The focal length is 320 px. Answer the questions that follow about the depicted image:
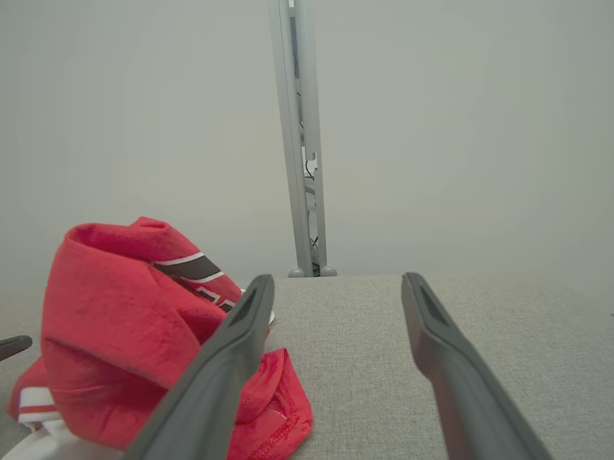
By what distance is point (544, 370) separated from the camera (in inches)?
9.38

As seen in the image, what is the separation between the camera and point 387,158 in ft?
2.133

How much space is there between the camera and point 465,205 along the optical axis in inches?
26.10

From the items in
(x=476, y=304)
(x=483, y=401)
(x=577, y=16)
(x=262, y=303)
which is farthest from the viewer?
(x=577, y=16)

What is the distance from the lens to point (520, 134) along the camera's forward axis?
608 mm

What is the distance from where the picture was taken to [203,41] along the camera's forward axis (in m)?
0.608

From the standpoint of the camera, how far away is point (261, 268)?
0.739 meters

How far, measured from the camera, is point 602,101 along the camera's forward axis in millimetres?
572

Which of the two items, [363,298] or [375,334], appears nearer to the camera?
[375,334]

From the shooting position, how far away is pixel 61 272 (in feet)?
0.481

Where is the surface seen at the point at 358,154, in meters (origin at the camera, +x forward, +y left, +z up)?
(0.654, -0.106, 0.155)

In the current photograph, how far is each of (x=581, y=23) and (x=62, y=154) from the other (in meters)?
1.030

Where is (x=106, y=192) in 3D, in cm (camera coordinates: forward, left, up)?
(70.5, 42.2, 7.8)

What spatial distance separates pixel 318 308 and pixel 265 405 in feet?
0.538

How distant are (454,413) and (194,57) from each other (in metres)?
0.701

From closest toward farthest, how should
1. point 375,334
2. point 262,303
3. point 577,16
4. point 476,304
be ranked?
point 262,303, point 375,334, point 476,304, point 577,16

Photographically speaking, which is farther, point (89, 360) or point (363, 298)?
point (363, 298)

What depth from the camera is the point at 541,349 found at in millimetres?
261

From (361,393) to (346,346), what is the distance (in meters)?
0.057

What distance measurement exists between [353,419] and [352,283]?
0.740ft

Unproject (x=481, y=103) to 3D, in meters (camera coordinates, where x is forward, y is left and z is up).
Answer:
(0.599, -0.339, 0.247)

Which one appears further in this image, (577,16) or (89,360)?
(577,16)

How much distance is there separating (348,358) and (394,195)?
47.1 centimetres
